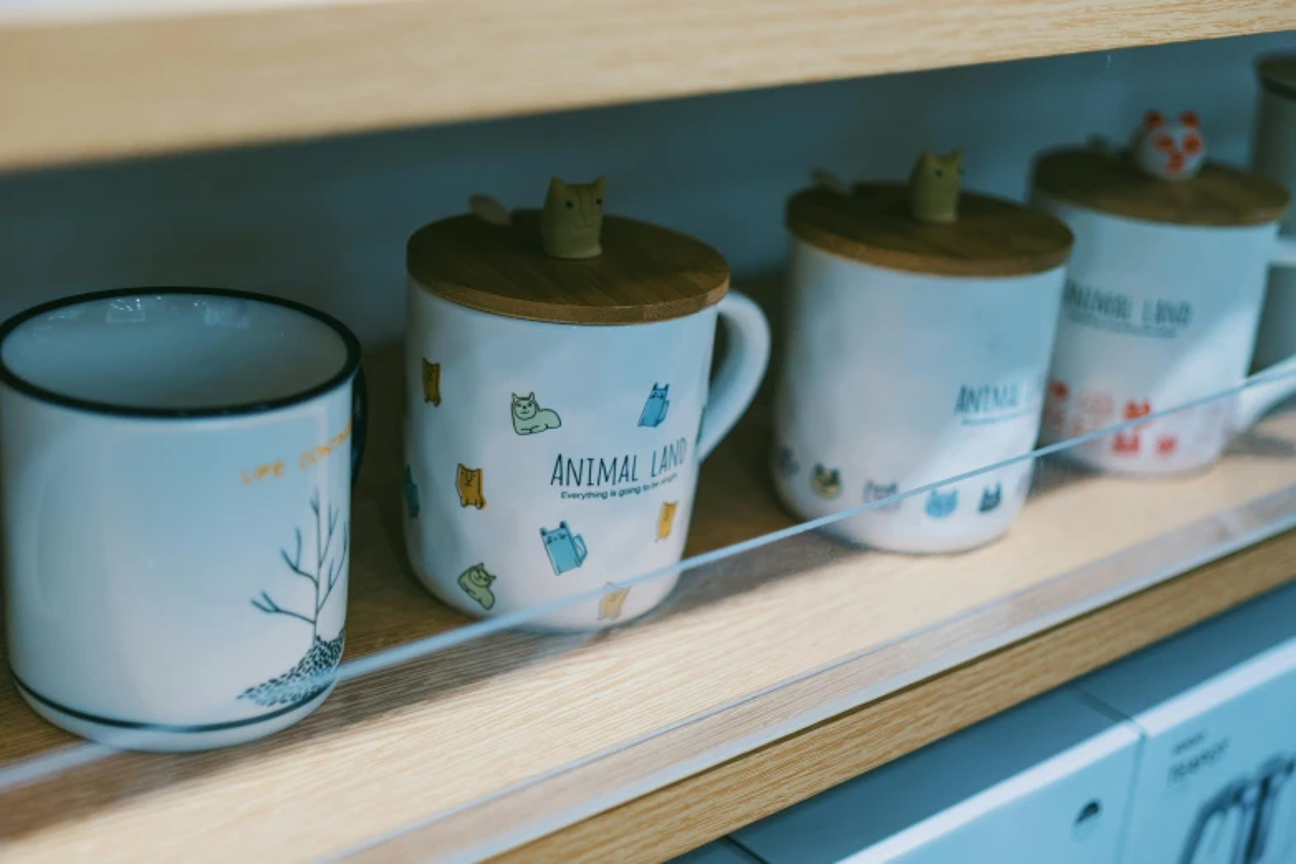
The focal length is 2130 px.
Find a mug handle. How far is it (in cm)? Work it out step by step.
Position in the image: (735, 369)
Edge pixels: (700, 460), (750, 300)
Span in the image = sqrt((750 - 700)^2 + (460 - 300)^2) = 168 px
Actual span ≈ 4.9 cm
Depth = focal length * actual span / span in the image = 2130 * 4.9 / 168 = 62.1 cm
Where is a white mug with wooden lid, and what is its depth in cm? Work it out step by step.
Position in the image: (563, 409)
Edge pixels: (517, 611), (600, 194)
Span in the image = sqrt((600 - 517)^2 + (611 - 194)^2) = 425 px
Actual span ≈ 11.2 cm
Depth = focal length * actual span / span in the image = 2130 * 11.2 / 425 = 56.1 cm
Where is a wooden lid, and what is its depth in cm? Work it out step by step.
Position in the image: (568, 283)
Edge pixels: (406, 260), (727, 283)
Span in the image = sqrt((727 - 406)^2 + (283 - 260)^2) = 322 px
Actual span ≈ 8.5 cm
Depth = focal length * actual span / span in the image = 2130 * 8.5 / 322 = 56.2 cm
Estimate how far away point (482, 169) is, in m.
0.724
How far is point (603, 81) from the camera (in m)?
0.441
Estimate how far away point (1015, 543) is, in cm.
66.0
